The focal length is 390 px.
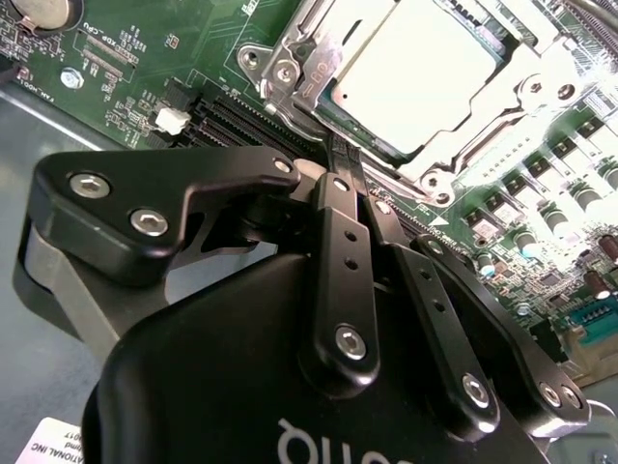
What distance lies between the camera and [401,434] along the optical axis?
0.217 feet

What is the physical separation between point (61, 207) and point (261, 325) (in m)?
0.042

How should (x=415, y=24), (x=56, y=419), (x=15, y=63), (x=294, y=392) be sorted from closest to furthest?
(x=294, y=392) → (x=56, y=419) → (x=415, y=24) → (x=15, y=63)

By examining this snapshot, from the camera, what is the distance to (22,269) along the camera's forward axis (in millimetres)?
80

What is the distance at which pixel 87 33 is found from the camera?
0.135 m

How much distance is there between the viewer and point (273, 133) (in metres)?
0.150

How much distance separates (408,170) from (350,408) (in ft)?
0.342

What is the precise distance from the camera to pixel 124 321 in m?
0.068

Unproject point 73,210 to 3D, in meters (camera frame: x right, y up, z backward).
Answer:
(-0.041, 0.004, -0.067)

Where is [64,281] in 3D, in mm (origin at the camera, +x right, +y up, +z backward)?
(-47, -10, -74)

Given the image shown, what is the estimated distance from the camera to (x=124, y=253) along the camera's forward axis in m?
0.069

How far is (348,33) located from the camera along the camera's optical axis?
12.1 cm

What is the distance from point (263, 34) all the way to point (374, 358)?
0.112m

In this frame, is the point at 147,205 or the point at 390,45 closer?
the point at 147,205

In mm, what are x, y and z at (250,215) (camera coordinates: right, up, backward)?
(-17, 5, -114)

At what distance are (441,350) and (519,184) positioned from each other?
10.3 cm

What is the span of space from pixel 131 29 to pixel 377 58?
8.6 cm

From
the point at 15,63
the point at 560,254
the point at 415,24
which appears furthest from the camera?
the point at 560,254

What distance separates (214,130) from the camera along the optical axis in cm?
14.9

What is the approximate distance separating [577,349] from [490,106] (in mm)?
146

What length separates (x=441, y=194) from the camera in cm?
16.4

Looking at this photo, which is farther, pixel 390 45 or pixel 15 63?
pixel 15 63
